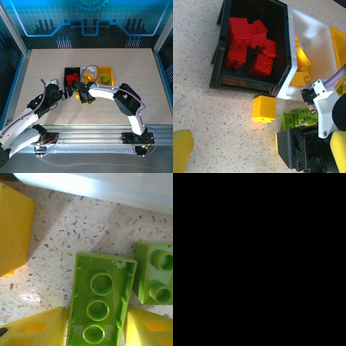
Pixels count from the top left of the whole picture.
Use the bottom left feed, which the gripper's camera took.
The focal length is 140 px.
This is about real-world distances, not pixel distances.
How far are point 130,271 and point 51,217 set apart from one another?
0.05 metres

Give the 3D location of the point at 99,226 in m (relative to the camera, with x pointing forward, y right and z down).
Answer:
(0.082, 0.008, -0.019)

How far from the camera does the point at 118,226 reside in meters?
0.08

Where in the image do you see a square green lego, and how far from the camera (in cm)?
[171, 277], 6.5 cm

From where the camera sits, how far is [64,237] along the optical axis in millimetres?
84

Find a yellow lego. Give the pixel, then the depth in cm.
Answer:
[1,227], 5.5 cm

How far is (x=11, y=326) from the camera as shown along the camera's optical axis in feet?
0.21

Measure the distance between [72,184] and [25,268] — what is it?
6.1 cm

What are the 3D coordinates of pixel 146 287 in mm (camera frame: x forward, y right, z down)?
(68, 30, 14)

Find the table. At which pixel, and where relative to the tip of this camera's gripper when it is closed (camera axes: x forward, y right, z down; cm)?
(66, 237), offset (-0.8, -1.7, -4.8)

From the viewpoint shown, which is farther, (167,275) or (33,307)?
(33,307)

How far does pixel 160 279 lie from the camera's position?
0.07 meters

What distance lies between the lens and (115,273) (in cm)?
8.0

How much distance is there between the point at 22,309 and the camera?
95mm

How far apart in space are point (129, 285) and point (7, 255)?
0.06 meters

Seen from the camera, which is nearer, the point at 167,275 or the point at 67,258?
the point at 167,275

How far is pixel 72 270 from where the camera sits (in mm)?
88

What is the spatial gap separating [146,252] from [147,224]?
22 mm

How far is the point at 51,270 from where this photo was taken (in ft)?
0.29
